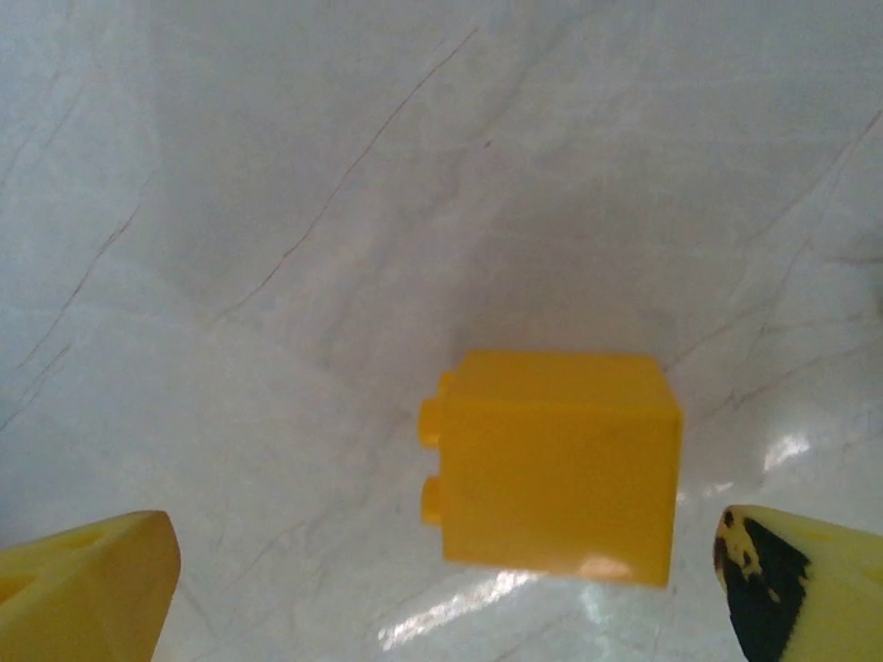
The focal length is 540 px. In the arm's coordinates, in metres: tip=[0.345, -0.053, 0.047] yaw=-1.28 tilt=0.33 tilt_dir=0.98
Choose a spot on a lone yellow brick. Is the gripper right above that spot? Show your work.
Lone yellow brick: pixel (559, 465)
Going straight down, the gripper lands at: (447, 527)
Error right in the picture ~ 0.019 m
Error up in the picture ~ 0.014 m
Picture right, in the arm's axes = (cos(yaw), sin(yaw)) = (cos(-1.28), sin(-1.28)) = (0.287, -0.958)
Picture up, in the arm's axes = (-sin(yaw), cos(yaw)) = (0.958, 0.287)
Move = error right * picture right + error up * picture up = 0.019 * (0.287, -0.958) + 0.014 * (0.958, 0.287) = (0.019, -0.014) m
New position = tip + move = (0.345, -0.053) + (0.019, -0.014) = (0.364, -0.067) m
Distance to move = sqrt(0.019**2 + (-0.014)**2) = 0.024 m
Lined up (within 0.02 m)? 0.024 >= 0.02, so no
